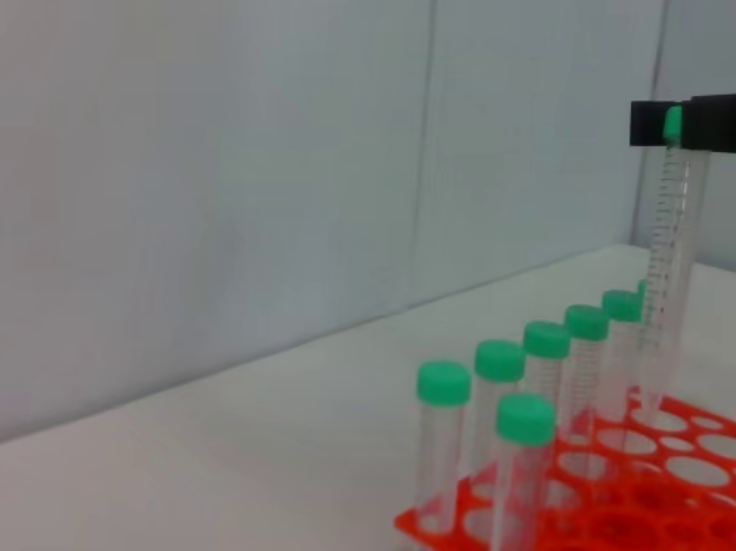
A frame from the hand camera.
width (the green cap near (523,414)): 0.8 inches
